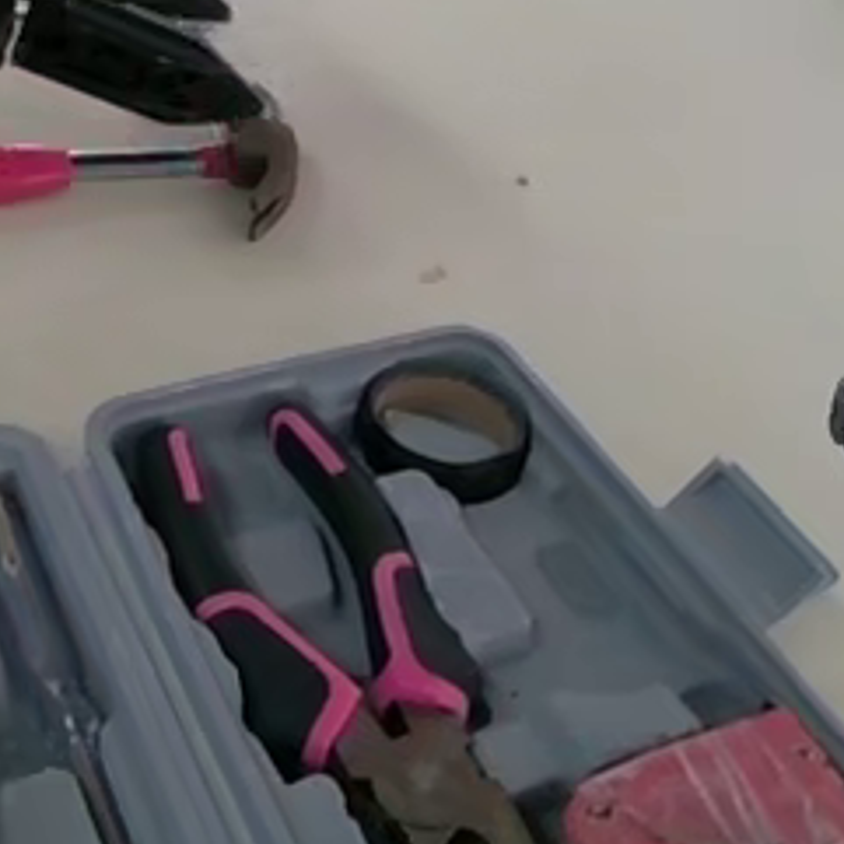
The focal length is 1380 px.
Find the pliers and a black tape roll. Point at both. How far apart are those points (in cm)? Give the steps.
Pliers: at (443, 831), depth ≈ 24.9 cm
Black tape roll: at (443, 393), depth ≈ 34.9 cm
Gap in the image plane ≈ 7.7 cm
Depth gap = 34.9 − 24.9 = 10.0 cm
Total distance = √(gap in the image plane² + depth gap²) = √(7.7² + 10.0²) = 12.6 cm
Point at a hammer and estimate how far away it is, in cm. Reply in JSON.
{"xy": [257, 152], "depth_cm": 44.1}
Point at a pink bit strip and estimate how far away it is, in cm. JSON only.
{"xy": [344, 695], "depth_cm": 26.9}
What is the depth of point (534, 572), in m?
0.309
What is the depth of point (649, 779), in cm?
25.7
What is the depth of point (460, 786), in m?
0.257
